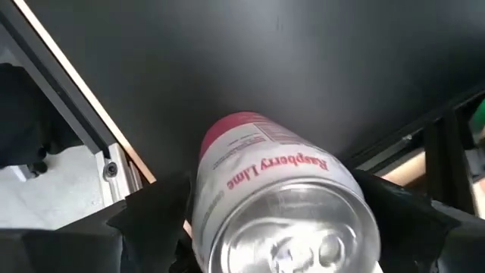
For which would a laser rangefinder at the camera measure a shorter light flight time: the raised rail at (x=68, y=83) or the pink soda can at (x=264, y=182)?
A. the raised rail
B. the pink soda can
B

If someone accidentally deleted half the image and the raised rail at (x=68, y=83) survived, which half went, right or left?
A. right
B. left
A

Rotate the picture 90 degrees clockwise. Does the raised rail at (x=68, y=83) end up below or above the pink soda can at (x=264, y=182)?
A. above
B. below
A

